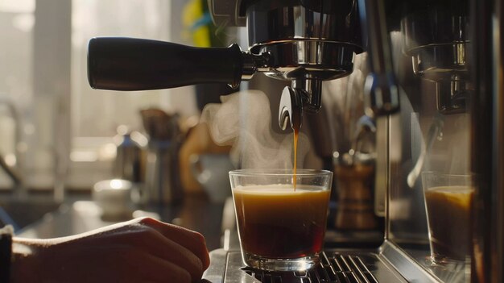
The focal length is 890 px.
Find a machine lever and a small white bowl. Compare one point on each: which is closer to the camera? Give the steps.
Machine lever: at (159, 64), depth: about 65.1 cm
Small white bowl: at (113, 197), depth: about 125.9 cm
Comparison: 65.1 < 125.9
Answer: machine lever
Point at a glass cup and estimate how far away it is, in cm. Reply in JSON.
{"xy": [281, 217], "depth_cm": 70.4}
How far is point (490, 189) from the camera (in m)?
0.539
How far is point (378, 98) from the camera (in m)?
0.607
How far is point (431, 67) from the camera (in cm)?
66.0
